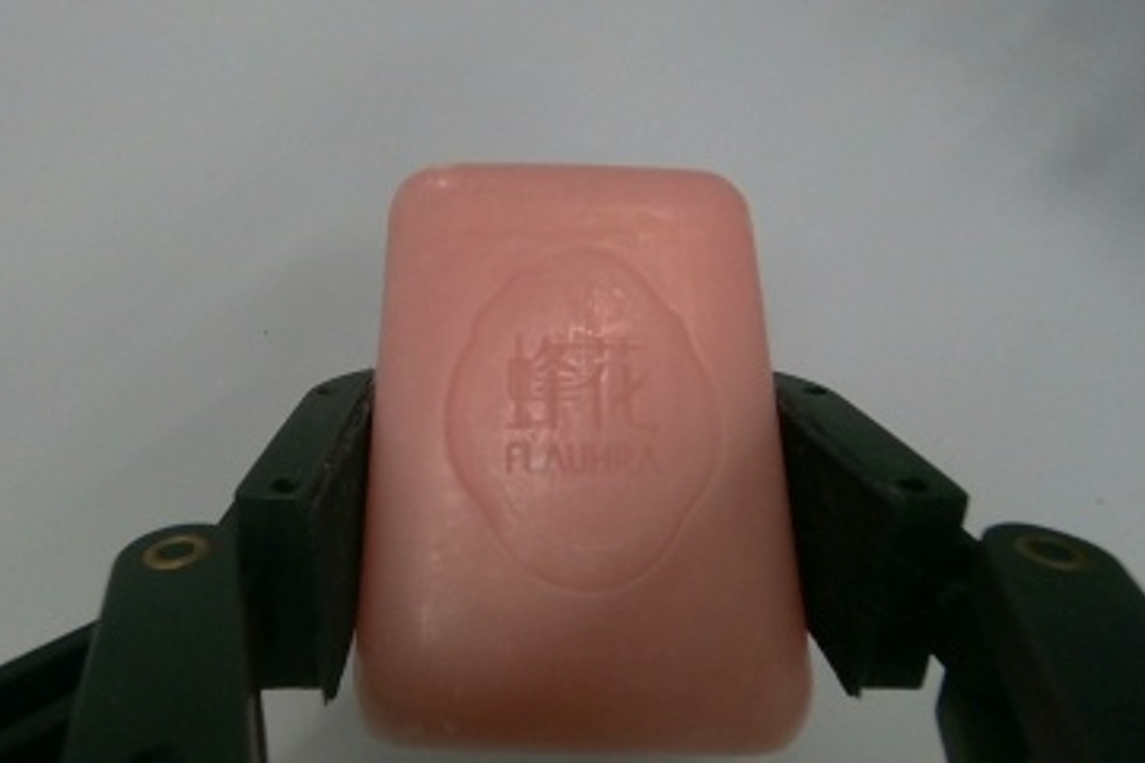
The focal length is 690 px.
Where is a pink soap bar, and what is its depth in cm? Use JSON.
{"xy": [580, 615], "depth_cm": 7.6}
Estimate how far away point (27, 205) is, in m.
0.16
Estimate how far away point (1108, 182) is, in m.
0.16
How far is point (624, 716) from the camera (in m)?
0.07
